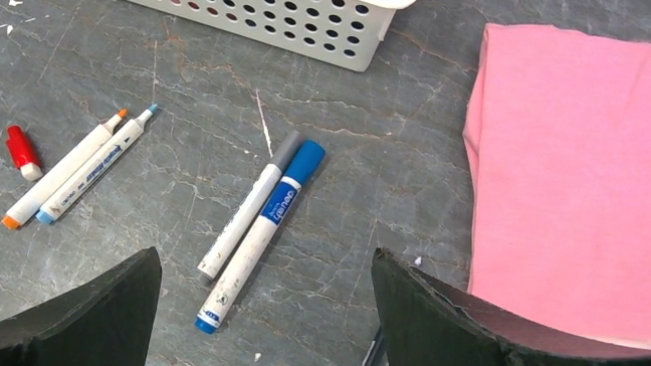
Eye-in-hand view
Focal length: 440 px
Moving sideways at a steady speed, the pen at (214, 259) would exit the picture slowest by heading which way, right or left?
a. right
b. left
Answer: a. right
Rejecting the object shown higher in the frame, which of the blue-capped marker at (305, 162) or the pen at (214, 259) would be chosen?
a. the blue-capped marker
b. the pen
Answer: b. the pen
If you swept your eyes down from the top edge of the picture, which of the pen at (214, 259) or the blue-capped marker at (305, 162) would you come to first?
a. the blue-capped marker
b. the pen
Answer: a. the blue-capped marker
